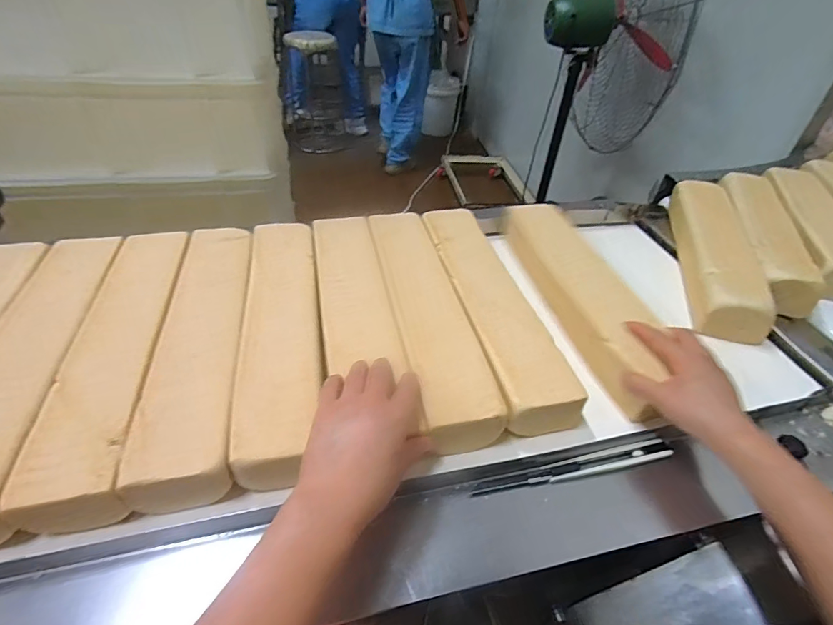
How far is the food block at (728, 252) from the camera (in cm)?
66.4
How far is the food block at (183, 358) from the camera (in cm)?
47.4
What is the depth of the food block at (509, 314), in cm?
54.3
